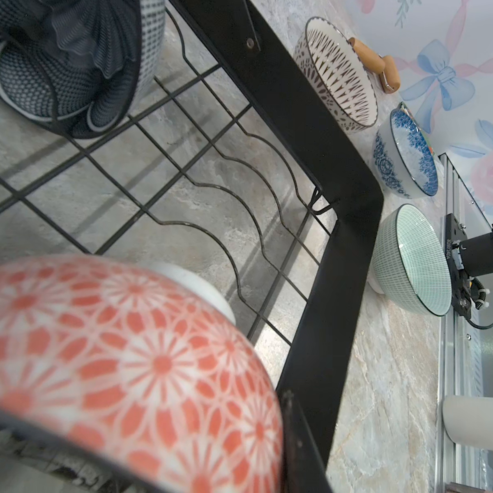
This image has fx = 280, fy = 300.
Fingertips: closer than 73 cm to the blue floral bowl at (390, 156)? yes
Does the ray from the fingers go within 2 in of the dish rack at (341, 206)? no
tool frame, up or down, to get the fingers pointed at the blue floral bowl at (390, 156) up
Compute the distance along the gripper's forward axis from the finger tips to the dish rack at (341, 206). 19.2 cm
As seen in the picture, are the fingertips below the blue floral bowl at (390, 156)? yes
